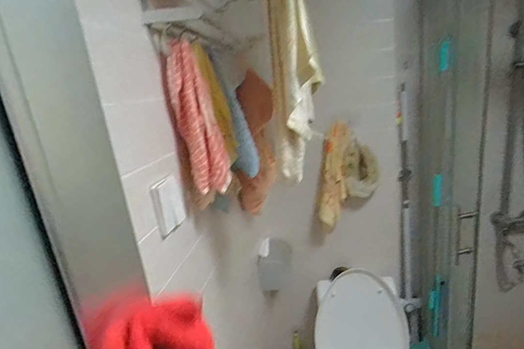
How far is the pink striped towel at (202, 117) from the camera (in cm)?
68.4
